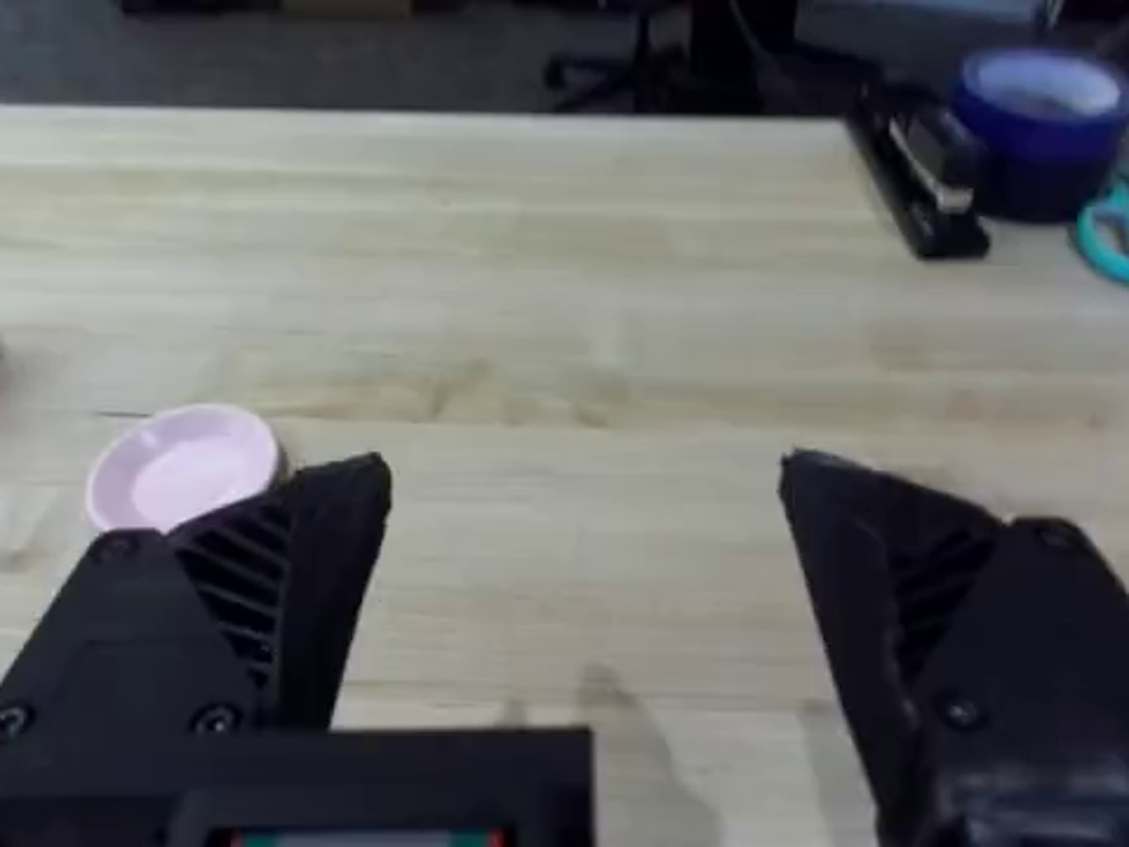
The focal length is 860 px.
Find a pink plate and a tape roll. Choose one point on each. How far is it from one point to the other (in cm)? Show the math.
Pink plate: pixel (196, 459), depth ≈ 38.3 cm
Tape roll: pixel (1047, 104), depth ≈ 52.7 cm
Offset in the image plane ≈ 50.4 cm
Depth offset = 52.7 - 38.3 = 14.4 cm
Total distance = sqrt(offset in the image plane^2 + depth offset^2) = sqrt(50.4^2 + 14.4^2) = 52.4 cm
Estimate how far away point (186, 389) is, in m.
0.423
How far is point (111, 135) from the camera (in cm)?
60.9
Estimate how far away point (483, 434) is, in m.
0.401
